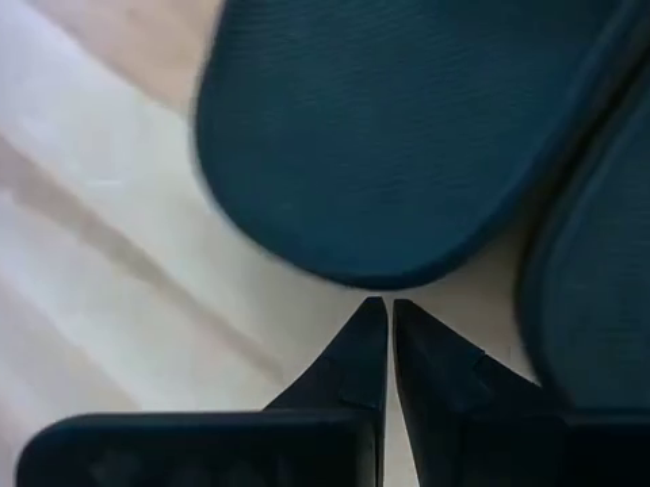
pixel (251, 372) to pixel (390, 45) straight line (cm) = 10
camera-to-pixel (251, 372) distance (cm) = 14
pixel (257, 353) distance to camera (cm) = 14
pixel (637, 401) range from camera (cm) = 9
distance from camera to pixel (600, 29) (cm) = 8
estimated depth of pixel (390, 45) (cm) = 10
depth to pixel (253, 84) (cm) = 11
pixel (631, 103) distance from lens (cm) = 9
